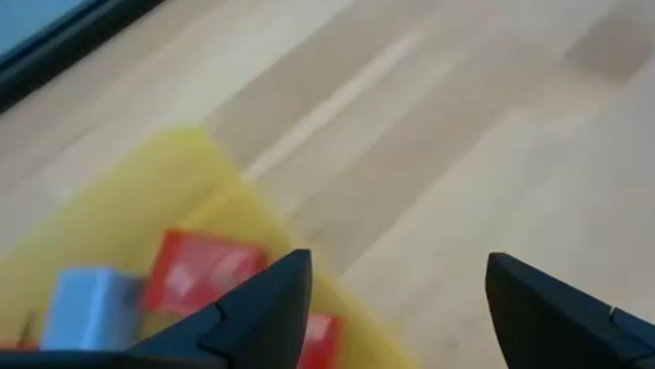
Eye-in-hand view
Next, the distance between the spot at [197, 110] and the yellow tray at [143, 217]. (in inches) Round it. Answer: approx 3 inches
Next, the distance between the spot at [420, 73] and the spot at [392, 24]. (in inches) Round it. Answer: approx 2 inches
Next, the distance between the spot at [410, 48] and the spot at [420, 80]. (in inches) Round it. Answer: approx 1 inch
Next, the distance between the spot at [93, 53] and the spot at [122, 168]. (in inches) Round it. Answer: approx 4 inches
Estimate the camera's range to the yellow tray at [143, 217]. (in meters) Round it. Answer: 0.28 meters, roughly.
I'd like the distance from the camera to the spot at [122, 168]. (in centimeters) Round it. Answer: 29 centimeters from the camera.
